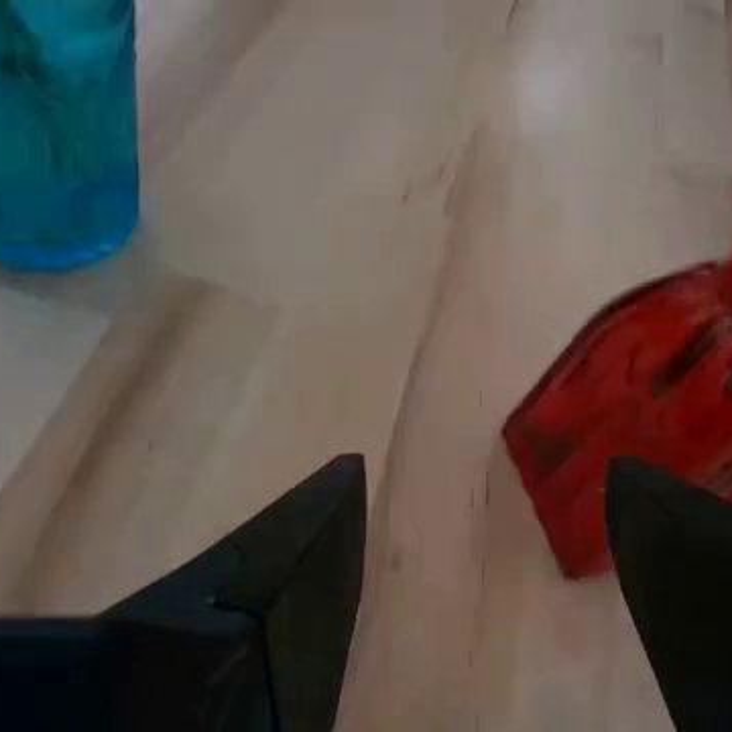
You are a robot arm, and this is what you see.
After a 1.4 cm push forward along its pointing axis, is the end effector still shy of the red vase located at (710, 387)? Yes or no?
Yes
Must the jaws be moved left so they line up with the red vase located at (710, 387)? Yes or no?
No
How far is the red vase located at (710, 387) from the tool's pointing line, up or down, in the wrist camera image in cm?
0.7 cm up in the wrist view.
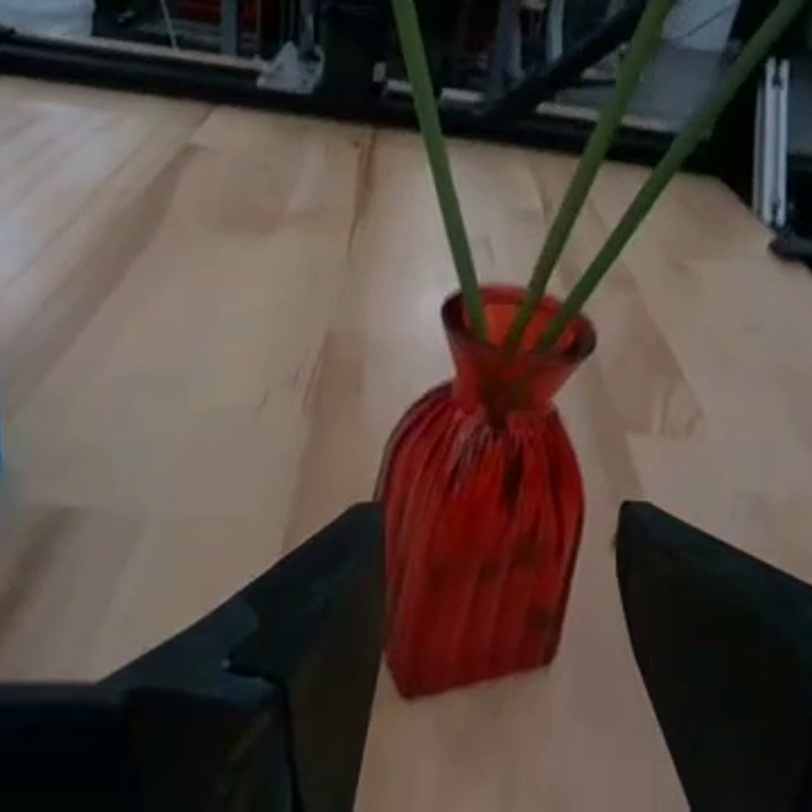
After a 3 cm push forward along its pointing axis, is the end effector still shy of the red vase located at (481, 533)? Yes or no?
Yes
